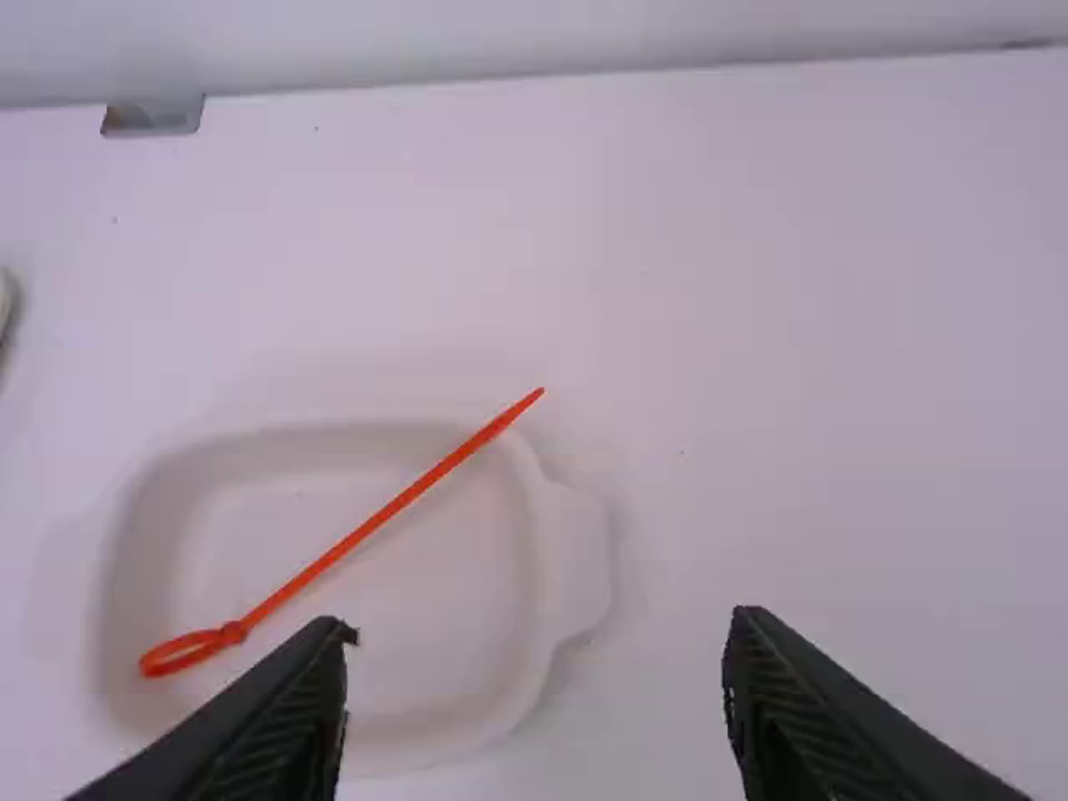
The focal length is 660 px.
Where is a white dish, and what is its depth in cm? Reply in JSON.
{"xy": [464, 593], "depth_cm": 29.7}
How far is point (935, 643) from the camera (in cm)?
28.3
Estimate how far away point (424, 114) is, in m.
0.419
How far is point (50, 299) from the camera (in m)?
0.371
